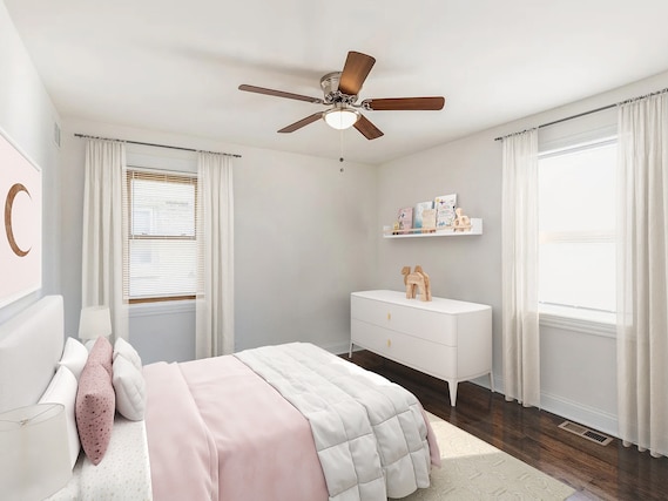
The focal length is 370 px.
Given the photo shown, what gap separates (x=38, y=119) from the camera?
2.54 metres

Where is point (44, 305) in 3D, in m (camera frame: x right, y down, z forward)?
(-1.61, 0.31, 2.10)

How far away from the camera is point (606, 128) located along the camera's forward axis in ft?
9.33

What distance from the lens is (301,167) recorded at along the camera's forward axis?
4.74m

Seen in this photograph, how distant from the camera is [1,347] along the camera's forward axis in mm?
1277

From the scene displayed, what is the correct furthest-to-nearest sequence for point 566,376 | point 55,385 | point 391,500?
1. point 566,376
2. point 391,500
3. point 55,385

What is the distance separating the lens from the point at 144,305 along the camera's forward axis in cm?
383

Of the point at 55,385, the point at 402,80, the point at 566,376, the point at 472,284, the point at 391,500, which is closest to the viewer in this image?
the point at 55,385

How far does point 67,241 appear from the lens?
350cm

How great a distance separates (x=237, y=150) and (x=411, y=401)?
3315 mm

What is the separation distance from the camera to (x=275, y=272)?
456cm

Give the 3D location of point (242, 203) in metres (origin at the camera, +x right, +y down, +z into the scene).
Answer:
(-1.06, -0.54, 4.34)

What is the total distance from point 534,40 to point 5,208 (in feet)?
9.41

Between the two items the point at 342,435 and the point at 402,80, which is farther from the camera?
the point at 402,80

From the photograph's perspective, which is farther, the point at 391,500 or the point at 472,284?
the point at 472,284

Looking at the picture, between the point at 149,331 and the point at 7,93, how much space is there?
2.58 metres

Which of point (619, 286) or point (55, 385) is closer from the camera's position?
point (55, 385)

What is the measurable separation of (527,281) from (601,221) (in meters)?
0.73

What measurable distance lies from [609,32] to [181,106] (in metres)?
3.03

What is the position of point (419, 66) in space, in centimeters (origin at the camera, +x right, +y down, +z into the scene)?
(56, -121, 245)

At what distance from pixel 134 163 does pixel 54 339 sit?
7.44ft

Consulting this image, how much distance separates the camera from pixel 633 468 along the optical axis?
92.8 inches

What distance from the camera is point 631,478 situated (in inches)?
88.9
